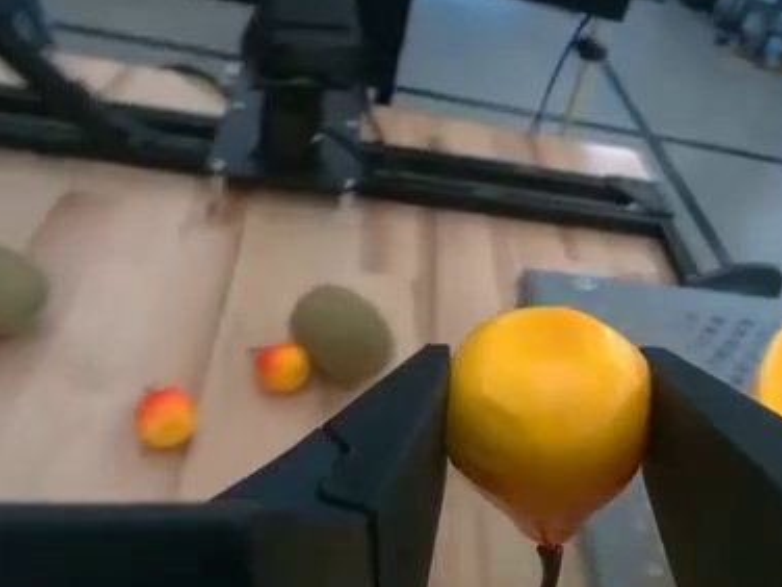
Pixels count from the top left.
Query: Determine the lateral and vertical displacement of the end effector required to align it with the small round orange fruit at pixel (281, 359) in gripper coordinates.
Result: left: 14.2 cm, down: 14.9 cm
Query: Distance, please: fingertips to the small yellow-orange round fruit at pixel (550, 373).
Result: 1.4 cm
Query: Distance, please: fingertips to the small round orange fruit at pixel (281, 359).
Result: 34.1 cm
